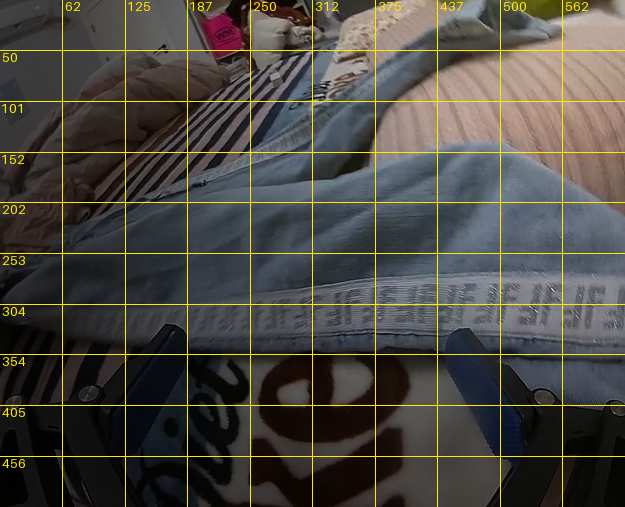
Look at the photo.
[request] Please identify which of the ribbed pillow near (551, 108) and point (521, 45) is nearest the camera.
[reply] ribbed pillow near (551, 108)
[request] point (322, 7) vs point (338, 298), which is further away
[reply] point (322, 7)
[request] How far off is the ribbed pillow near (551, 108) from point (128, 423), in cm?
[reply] 21.2
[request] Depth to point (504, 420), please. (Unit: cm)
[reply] 6.4
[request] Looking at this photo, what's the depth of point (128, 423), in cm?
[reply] 6.4
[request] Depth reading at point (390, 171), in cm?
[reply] 14.5
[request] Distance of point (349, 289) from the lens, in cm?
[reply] 15.0
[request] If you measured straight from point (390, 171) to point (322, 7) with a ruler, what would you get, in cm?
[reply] 302.9
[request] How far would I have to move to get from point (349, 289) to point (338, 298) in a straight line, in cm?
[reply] 0.7
